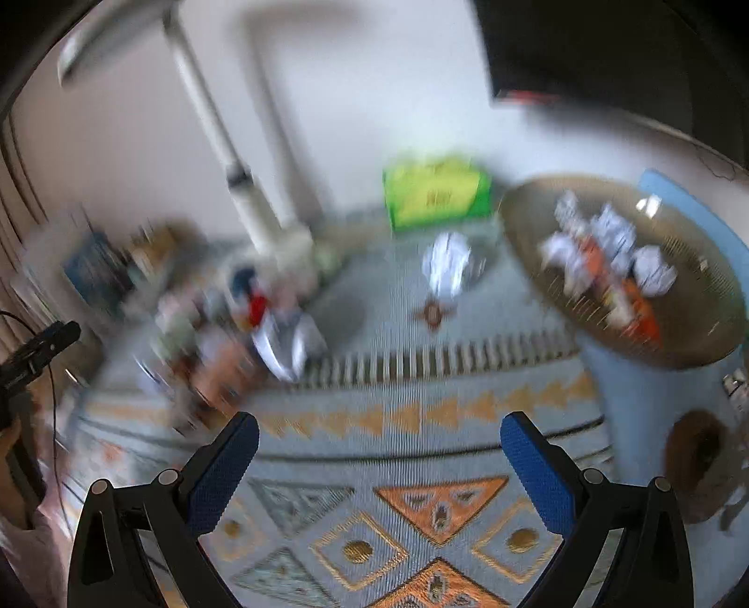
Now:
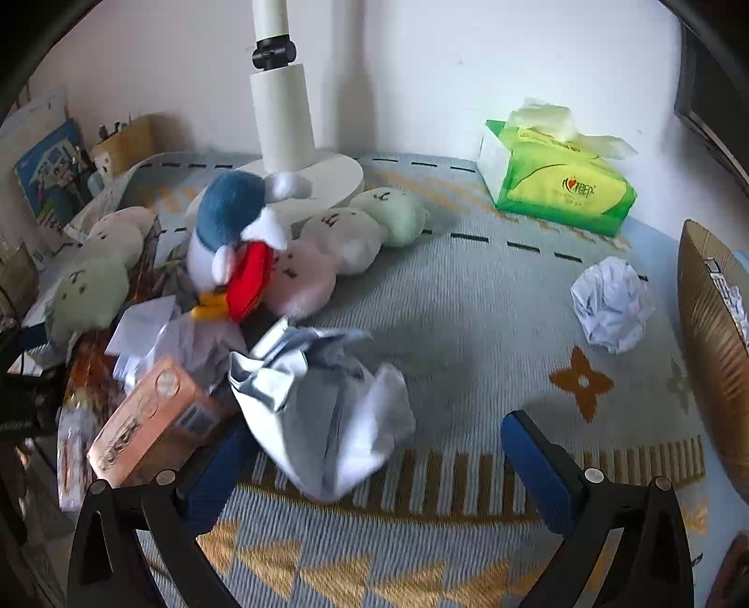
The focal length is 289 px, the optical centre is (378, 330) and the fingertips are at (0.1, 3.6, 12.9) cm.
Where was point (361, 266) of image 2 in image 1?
[310, 293]
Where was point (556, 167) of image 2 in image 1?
[420, 190]
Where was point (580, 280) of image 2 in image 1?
[429, 255]
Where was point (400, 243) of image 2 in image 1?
[330, 273]
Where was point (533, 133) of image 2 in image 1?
[405, 171]
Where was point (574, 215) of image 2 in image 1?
[449, 212]
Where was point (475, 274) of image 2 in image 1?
[372, 274]
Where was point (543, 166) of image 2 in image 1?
[410, 194]
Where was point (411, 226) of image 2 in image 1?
[332, 262]
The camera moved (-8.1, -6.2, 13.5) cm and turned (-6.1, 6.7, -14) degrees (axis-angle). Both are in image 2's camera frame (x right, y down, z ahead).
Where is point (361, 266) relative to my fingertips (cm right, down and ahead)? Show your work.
In image 1: (310, 293)
Lens distortion: small
Corrected for the turn = (310, 293) rotated by (6.1, -6.7, 14) degrees = (287, 239)
Parallax in x = 287 - 361 = -74 px
Pixels from centre = 287 - 378 = -91 px
Depth = (focal length * move right - pixels from centre * move ahead) / parallax = (289 * (-8.1) - (-91) * 13.5) / (-74) = (-2340.9 - (-1228.5)) / (-74) = -1112.4 / (-74) = 15.0 cm
Right of the camera = (x - centre x) * depth / focal length = (361 - 378) * 15.0 / 289 = -0.9 cm
Down from the camera = (y - centre y) * depth / focal length = (266 - 330) * 15.0 / 289 = -3.3 cm
Offset = (right, down, depth) - fingertips = (-0.9, -3.3, 15.0) - (0.1, 3.6, 12.9) = (-1.0, -6.9, 2.1) cm
Would the fingertips close on that exact spot? no
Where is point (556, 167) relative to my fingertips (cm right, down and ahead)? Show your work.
In image 1: (420, 190)
Lens distortion: too large to triangulate
Depth by eye ≈ 16.2 cm
Right of the camera ≈ 13.5 cm
Down from the camera ≈ -12.4 cm
Offset = (right, down, depth) - fingertips = (13.5, -12.4, 16.2) - (0.1, 3.6, 12.9) = (13.4, -16.0, 3.3) cm
Would the fingertips close on that exact spot? no
